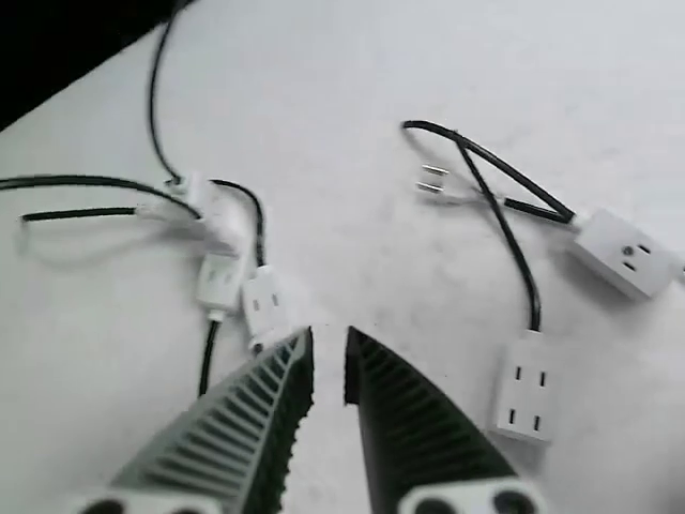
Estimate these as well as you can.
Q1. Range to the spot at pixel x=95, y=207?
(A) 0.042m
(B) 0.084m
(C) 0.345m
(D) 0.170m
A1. (C) 0.345m

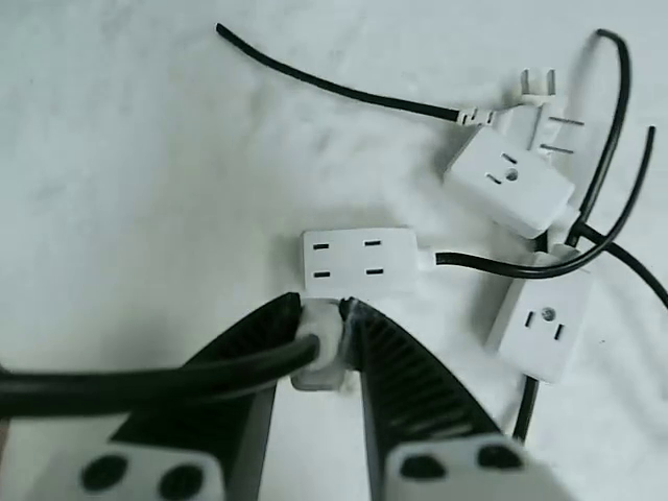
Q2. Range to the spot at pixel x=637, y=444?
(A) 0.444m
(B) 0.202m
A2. (B) 0.202m

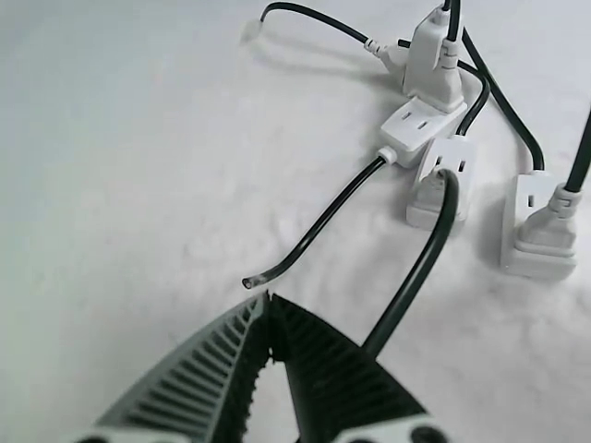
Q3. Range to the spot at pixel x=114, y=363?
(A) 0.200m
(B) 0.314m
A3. (A) 0.200m

